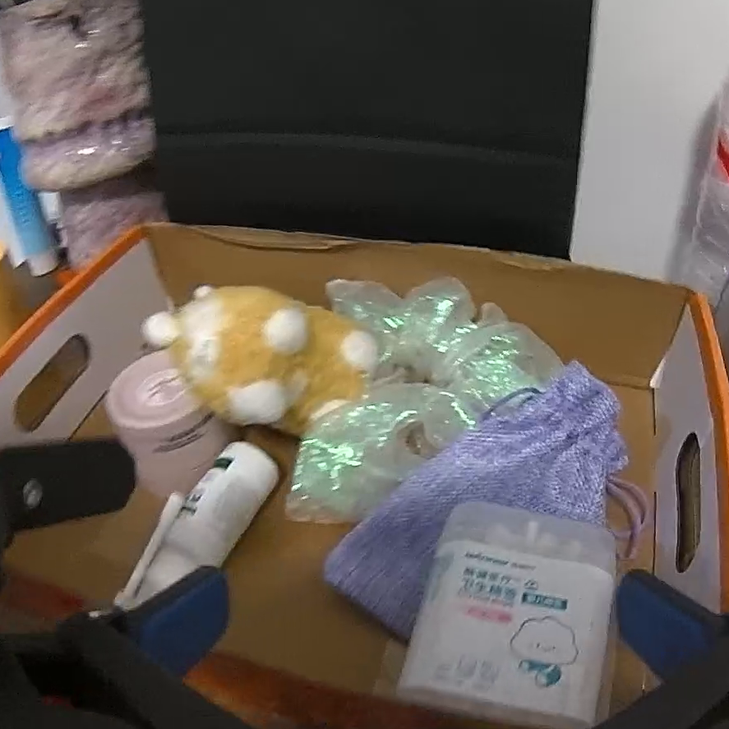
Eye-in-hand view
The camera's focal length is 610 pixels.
Scanning the picture right to left like Arabic text, which would you reach first, the yellow plush or the purple vase? Answer: the yellow plush
To move the purple vase onto the spot of the white spray bottle near (219, 495) by the shortest path, which way does it go in the image, right or left? Answer: right
Should a rope on the purple pouch be pulled rightwards to centre it in the frame? Answer: no
Which side of the purple pouch, right or left in the image, would need padding to protect it from a sideways knock against the white spray bottle near (219, 495)? Answer: left
